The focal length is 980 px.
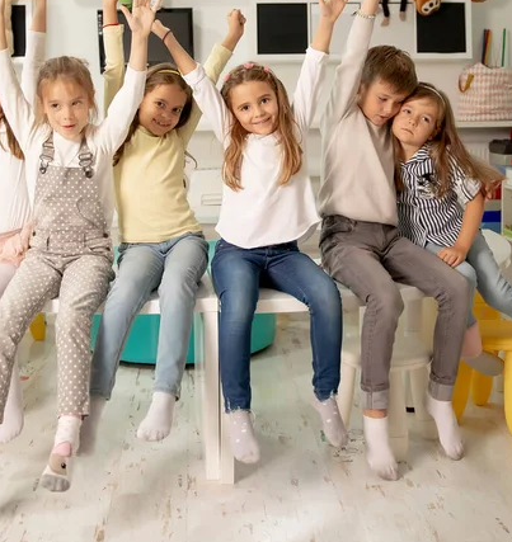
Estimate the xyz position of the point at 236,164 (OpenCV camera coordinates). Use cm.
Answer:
(-5, -26, 241)

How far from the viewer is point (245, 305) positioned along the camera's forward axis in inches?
87.5

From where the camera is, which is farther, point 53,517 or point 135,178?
point 135,178

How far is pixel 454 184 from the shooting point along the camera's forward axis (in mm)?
2547

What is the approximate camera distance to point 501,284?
2512 millimetres

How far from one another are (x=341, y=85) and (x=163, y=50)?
2377 millimetres

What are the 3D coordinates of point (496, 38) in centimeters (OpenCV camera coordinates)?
(119, -115, 491)

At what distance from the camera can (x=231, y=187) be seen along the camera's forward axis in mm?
2411

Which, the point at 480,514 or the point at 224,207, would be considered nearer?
the point at 480,514

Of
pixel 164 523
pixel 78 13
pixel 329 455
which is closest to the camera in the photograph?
pixel 164 523

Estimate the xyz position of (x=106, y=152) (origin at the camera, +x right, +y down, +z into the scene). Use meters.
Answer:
(-0.37, -0.29, 2.41)

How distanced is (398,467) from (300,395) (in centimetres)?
66

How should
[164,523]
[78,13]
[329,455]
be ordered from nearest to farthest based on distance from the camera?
[164,523] < [329,455] < [78,13]

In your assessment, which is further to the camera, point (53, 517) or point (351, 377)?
point (351, 377)

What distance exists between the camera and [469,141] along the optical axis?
5.01 meters

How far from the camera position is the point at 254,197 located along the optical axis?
2.41m

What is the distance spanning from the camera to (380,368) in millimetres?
2284

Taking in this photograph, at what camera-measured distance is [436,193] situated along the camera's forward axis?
2.56 m

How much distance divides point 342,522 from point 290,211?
0.77 meters

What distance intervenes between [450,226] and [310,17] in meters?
2.34

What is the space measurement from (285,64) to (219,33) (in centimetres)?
35

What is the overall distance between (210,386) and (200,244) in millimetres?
379

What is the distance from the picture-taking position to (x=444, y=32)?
4723 mm
